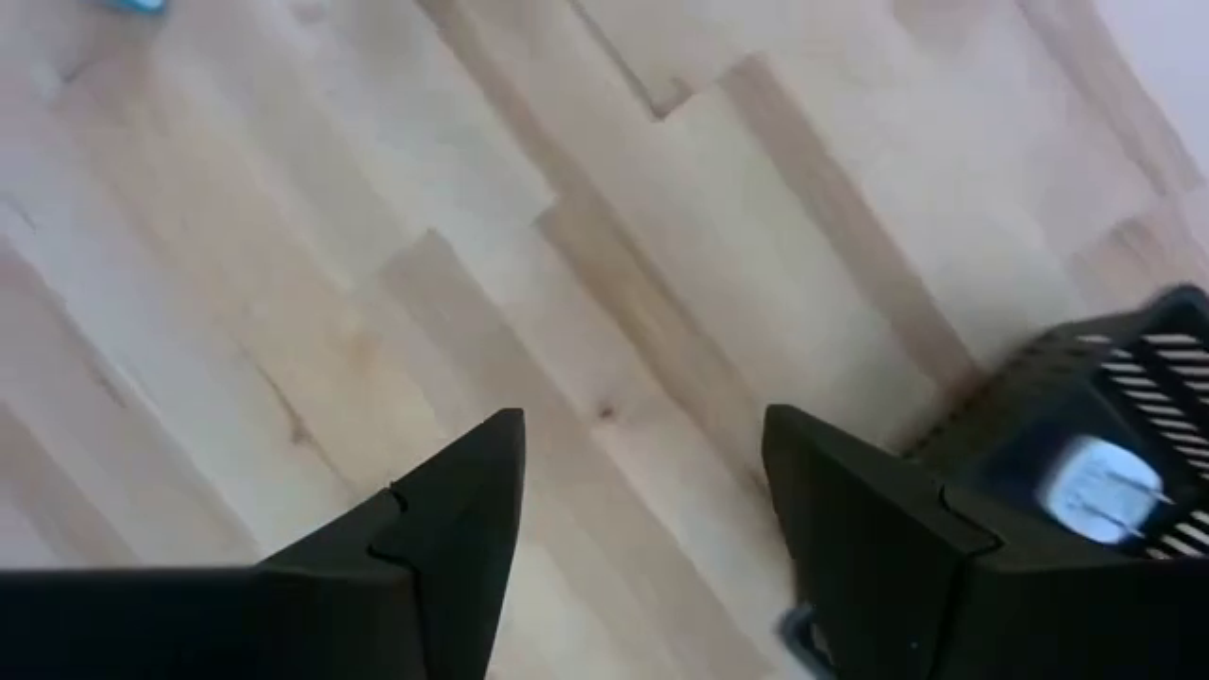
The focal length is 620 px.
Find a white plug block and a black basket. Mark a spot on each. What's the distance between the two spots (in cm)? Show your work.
White plug block: at (1094, 493), depth ≈ 19.4 cm
Black basket: at (1115, 386), depth ≈ 22.0 cm
Offset in the image plane ≈ 4.3 cm
Depth offset = 22.0 − 19.4 = 2.6 cm
Straight-line distance = √(offset in the image plane² + depth offset²) = √(4.3² + 2.6²) = 5.0 cm
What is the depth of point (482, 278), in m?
0.23
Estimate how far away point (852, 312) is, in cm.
22.6
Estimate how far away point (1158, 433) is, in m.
0.22
